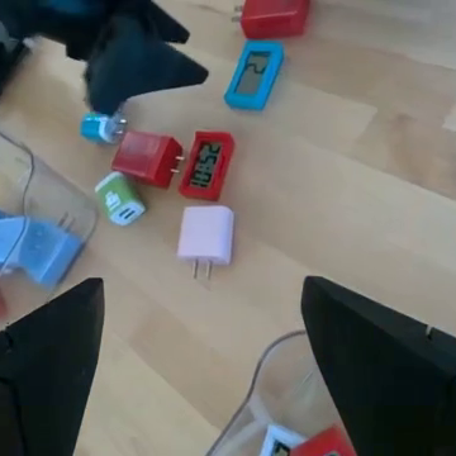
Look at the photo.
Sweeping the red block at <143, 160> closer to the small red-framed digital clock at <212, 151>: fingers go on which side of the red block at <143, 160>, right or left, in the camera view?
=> left
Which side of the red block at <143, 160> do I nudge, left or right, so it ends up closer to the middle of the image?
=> left
